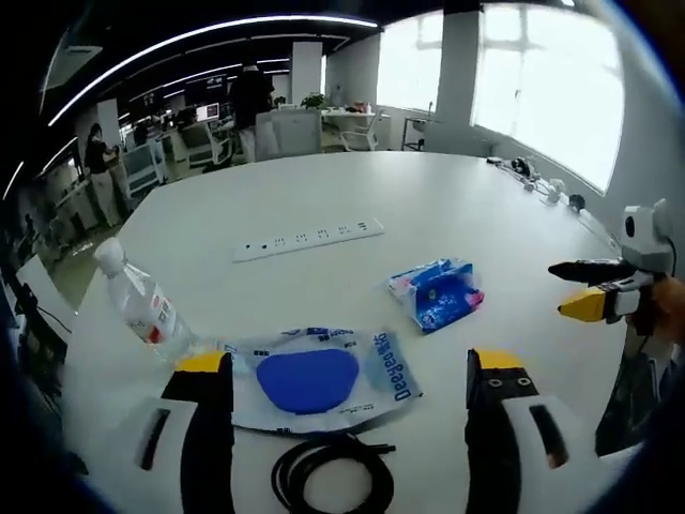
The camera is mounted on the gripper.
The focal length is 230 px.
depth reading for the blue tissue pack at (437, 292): 309 millimeters
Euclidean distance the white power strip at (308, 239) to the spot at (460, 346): 315 millimeters
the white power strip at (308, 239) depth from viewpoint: 419 millimeters
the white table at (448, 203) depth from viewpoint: 575 millimeters
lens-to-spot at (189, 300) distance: 286 millimeters
